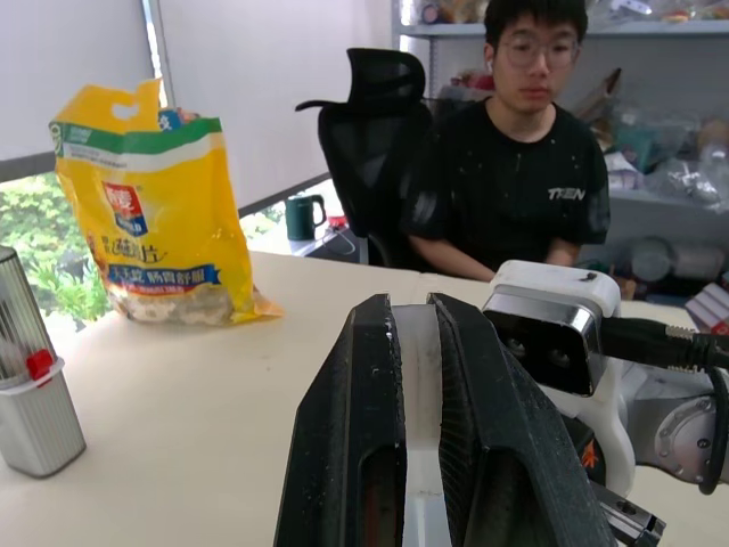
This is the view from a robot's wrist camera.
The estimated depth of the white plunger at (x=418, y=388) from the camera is 85 millimetres.
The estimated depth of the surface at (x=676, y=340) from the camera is 146 millimetres.
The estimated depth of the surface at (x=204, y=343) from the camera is 545 millimetres.
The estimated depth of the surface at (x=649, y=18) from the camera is 1175 millimetres.
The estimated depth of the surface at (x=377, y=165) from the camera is 1115 millimetres.
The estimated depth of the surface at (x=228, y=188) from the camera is 511 millimetres.
